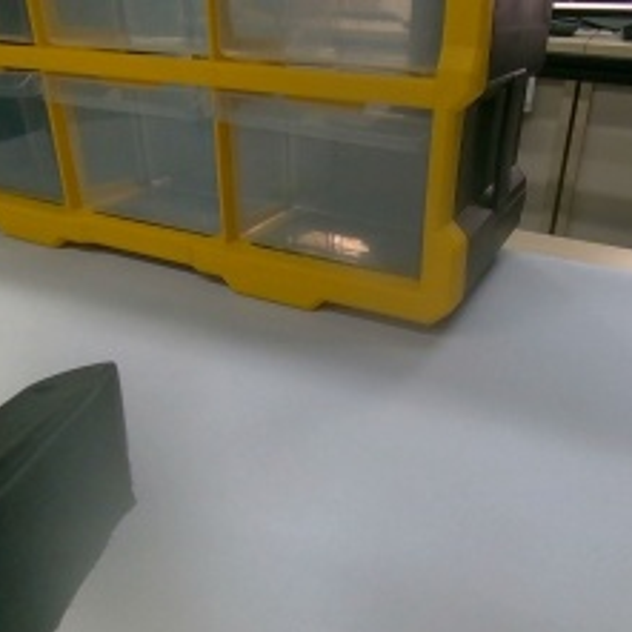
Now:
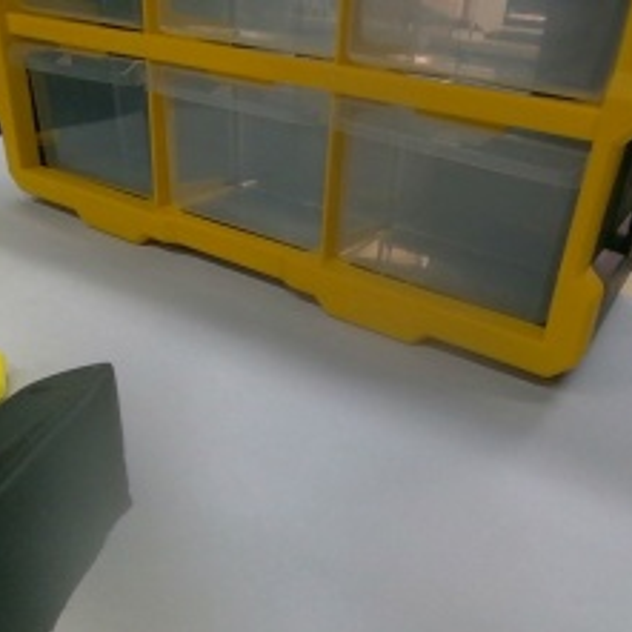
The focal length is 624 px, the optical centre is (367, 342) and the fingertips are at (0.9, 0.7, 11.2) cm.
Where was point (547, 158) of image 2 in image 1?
[400, 129]
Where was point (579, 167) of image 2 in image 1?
[426, 133]
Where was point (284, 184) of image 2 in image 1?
[193, 179]
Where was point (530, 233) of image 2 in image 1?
[400, 198]
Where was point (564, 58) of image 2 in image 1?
[416, 38]
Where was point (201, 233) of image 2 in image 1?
[113, 230]
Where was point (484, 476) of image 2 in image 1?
[370, 412]
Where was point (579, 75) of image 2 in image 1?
[421, 52]
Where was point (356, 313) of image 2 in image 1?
[259, 287]
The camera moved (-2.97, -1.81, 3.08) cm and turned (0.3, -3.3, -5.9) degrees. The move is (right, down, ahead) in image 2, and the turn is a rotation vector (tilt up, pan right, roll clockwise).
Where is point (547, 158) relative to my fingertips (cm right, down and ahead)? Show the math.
In image 1: (400, 129)
Lens distortion: small
With the camera's turn undone = (400, 129) rotated by (-0.3, 3.3, 5.9) degrees = (458, 138)
Parallax in x = 458 − 547 = -89 px
Pixels from centre = 458 − 367 = 91 px
Depth = (focal length × move right − pixels from centre × move ahead) ÷ parallax = (624 × (-2.97) − 91 × 3.08) ÷ (-89) = (-1853.28 − 280.28) ÷ (-89) = -2133.56 ÷ (-89) = 24.0 cm
Right of the camera = (x − centre x) × depth ÷ focal length = (547 − 367) × 24.0 ÷ 624 = 6.9 cm
Down from the camera = (y − centre y) × depth ÷ focal length = (158 − 342) × 24.0 ÷ 624 = -7.1 cm
Offset = (right, down, depth) − fingertips = (6.9, -7.1, 24.0) − (0.9, 0.7, 11.2) = (6.0, -7.8, 12.8) cm
Would closing now pinch that exact spot? no
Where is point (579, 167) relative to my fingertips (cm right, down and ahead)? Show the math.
In image 1: (426, 133)
Lens distortion: small
With the camera's turn undone = (426, 133) rotated by (-0.3, 3.3, 5.9) degrees = (484, 144)
Parallax in x = 484 − 579 = -95 px
Pixels from centre = 484 − 367 = 117 px
Depth = (focal length × move right − pixels from centre × move ahead) ÷ parallax = (624 × (-2.97) − 117 × 3.08) ÷ (-95) = (-1853.28 − 360.36) ÷ (-95) = -2213.64 ÷ (-95) = 23.3 cm
Right of the camera = (x − centre x) × depth ÷ focal length = (579 − 367) × 23.3 ÷ 624 = 7.9 cm
Down from the camera = (y − centre y) × depth ÷ focal length = (167 − 342) × 23.3 ÷ 624 = -6.5 cm
Offset = (right, down, depth) − fingertips = (7.9, -6.5, 23.3) − (0.9, 0.7, 11.2) = (7.0, -7.2, 12.1) cm
Would closing now pinch that exact spot? no
